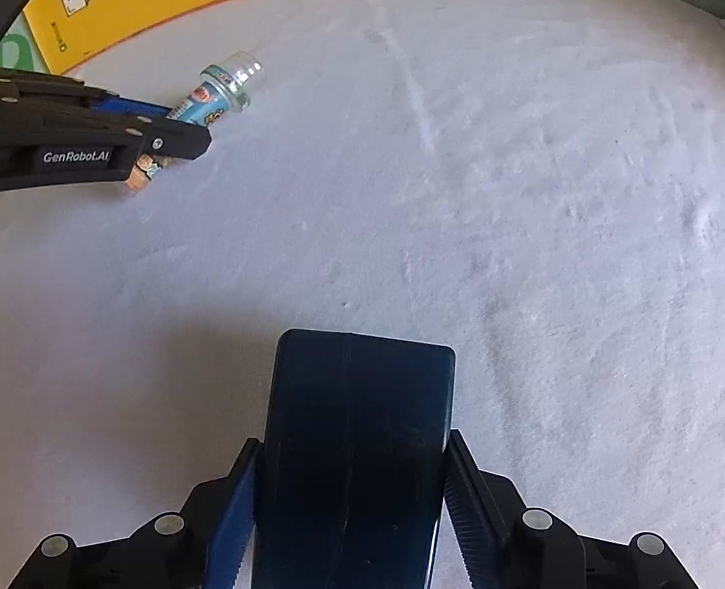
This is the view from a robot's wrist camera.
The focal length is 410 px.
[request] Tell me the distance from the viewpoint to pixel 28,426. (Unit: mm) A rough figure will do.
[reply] 148
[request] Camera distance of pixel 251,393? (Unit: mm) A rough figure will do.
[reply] 147
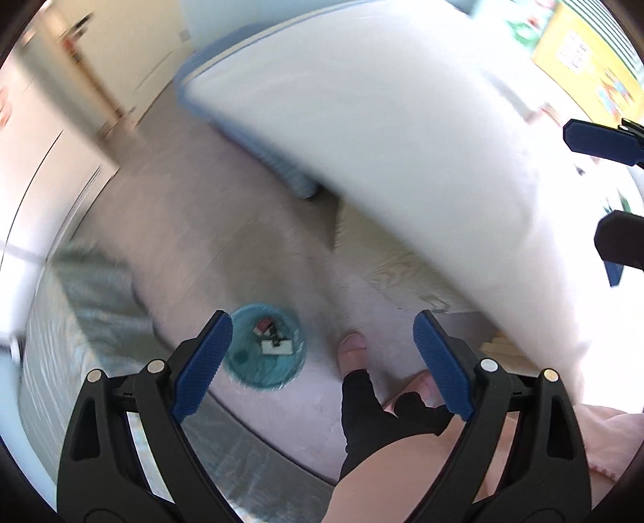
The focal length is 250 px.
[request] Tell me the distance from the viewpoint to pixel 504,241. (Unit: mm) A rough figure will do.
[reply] 168
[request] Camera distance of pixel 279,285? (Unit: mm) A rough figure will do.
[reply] 878
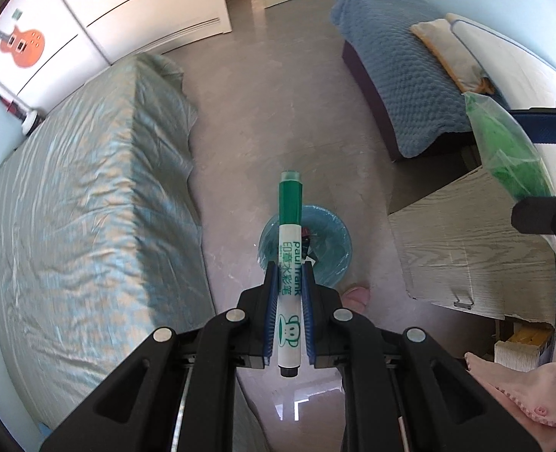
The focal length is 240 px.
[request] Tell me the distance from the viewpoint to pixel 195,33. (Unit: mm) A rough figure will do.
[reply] 984
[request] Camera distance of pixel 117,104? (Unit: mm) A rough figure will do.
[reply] 478
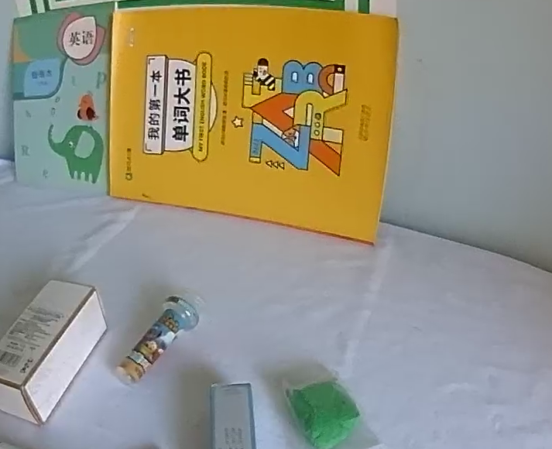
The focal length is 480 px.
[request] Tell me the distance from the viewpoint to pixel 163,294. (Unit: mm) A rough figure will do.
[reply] 418
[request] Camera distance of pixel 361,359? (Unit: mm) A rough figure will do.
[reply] 361
